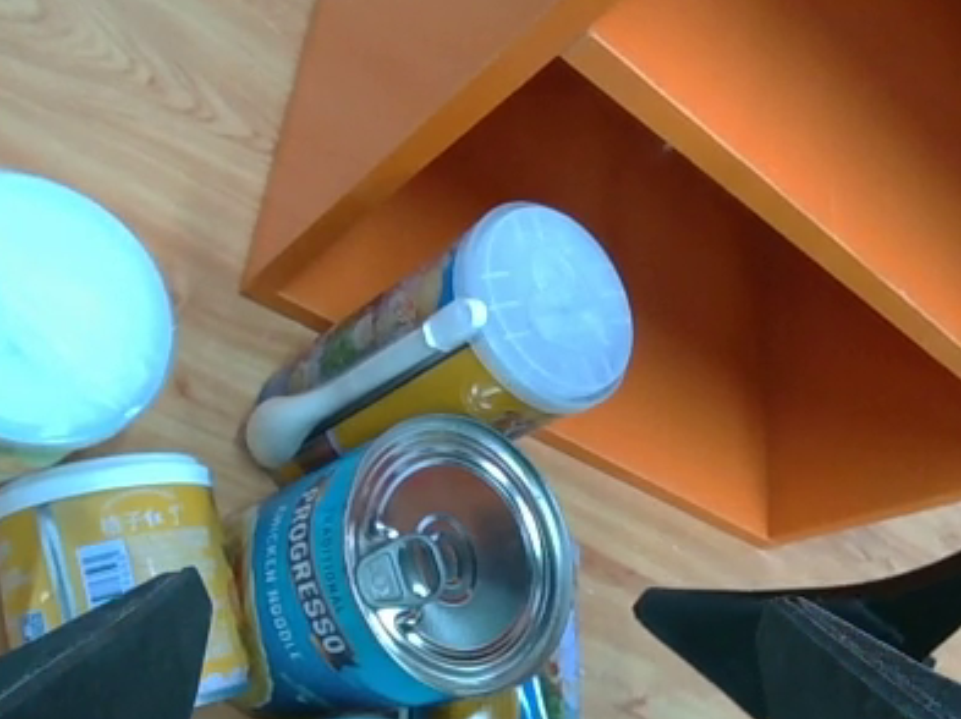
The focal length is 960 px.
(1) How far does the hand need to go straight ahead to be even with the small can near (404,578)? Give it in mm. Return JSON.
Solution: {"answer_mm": 74}
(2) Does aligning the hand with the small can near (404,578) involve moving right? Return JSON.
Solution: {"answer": false}
